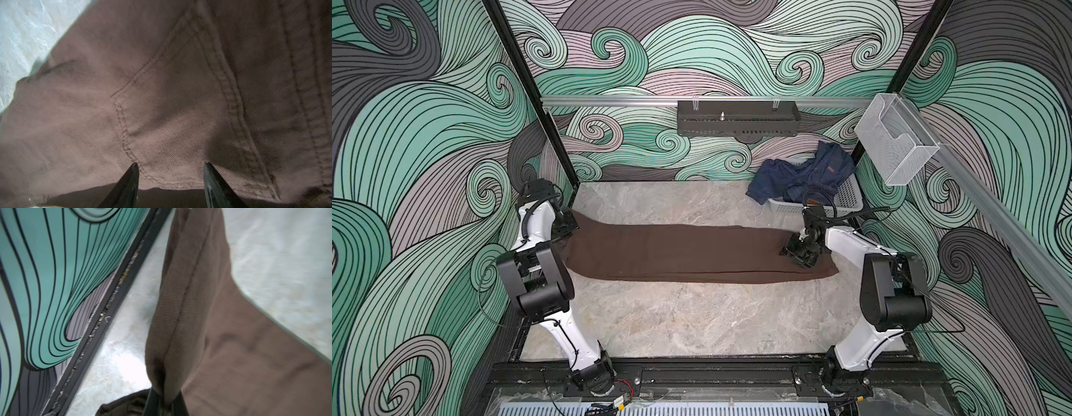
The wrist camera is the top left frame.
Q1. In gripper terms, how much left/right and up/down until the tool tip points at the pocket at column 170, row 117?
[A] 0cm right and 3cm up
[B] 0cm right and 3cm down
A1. A

